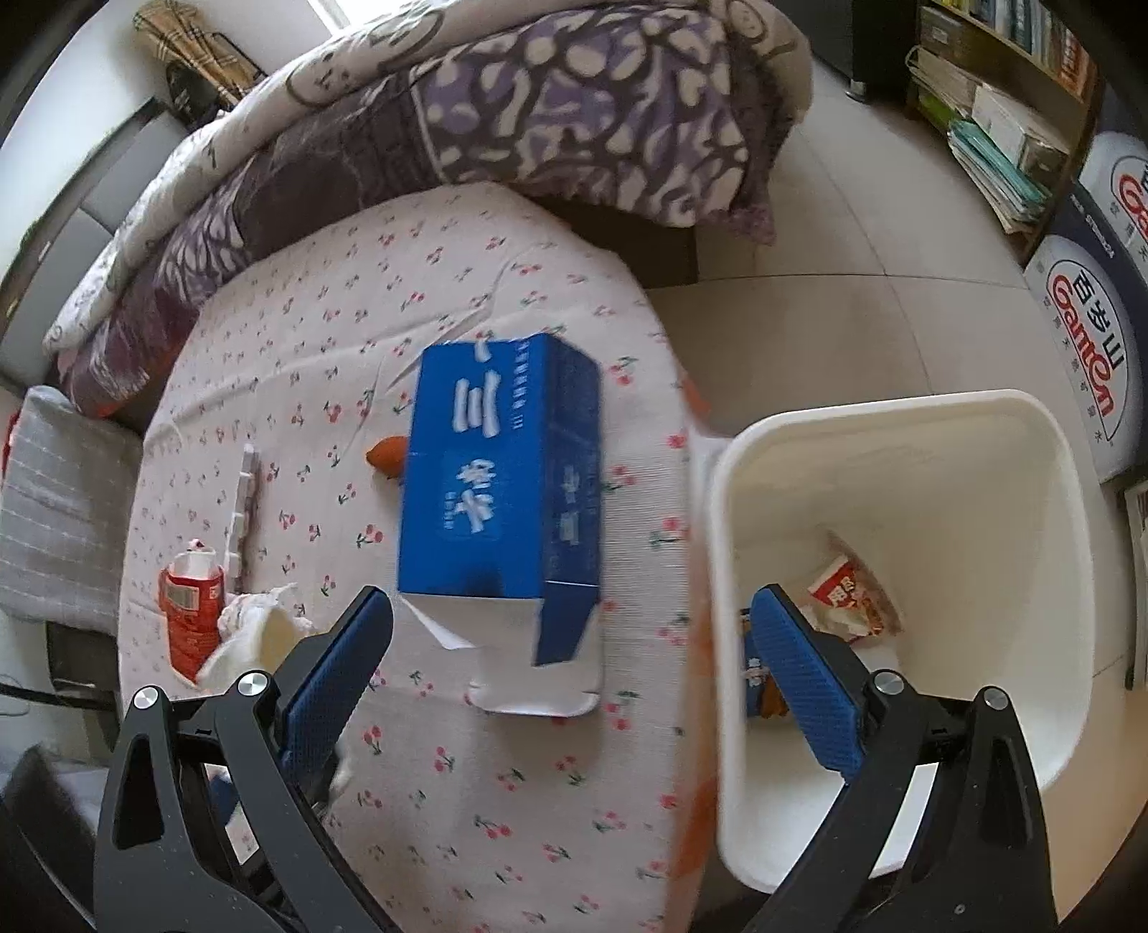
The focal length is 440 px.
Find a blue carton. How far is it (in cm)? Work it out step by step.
Location: (503, 474)
Endpoints: (402, 493), (601, 502)
Size in the image = √((601 − 402)² + (502 − 493)²) = 199 px
Physical size ≈ 7.9 cm
Depth = focal length × physical size / size in the image = 440 × 7.9 / 199 = 17.5 cm
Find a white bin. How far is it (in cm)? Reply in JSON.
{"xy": [933, 460], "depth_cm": 19.5}
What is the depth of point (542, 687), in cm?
16.7
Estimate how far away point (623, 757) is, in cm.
15.0
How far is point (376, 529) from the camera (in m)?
0.21
